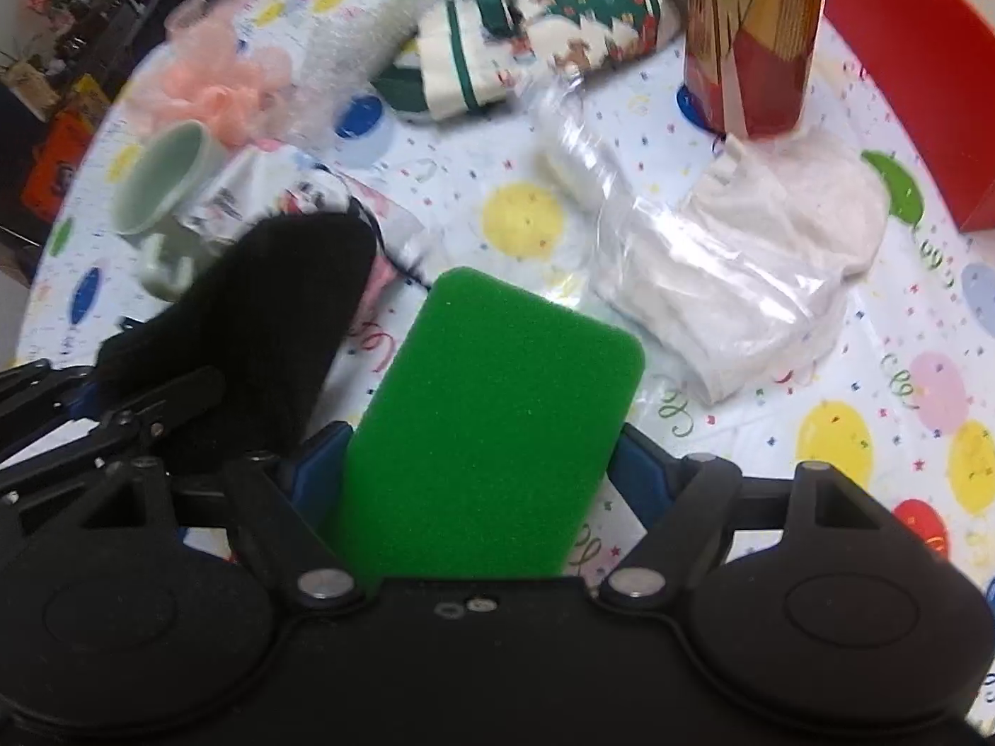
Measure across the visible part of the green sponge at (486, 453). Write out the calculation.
Physical span ≈ 6.2 cm
Endpoints: (369, 406), (592, 496)
Span in the image = sqrt((592 - 369)^2 + (496 - 406)^2) = 240 px
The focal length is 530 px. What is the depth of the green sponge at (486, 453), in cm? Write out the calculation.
Distance from the camera = focal length * physical span / span in the image = 530 * 6.2 / 240 = 13.7 cm
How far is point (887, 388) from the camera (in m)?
0.180
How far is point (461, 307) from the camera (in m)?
0.143
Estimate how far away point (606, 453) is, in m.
0.130
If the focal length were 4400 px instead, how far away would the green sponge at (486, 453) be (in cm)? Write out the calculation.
Distance from the camera = focal length * physical span / span in the image = 4400 * 6.2 / 240 = 113.7 cm
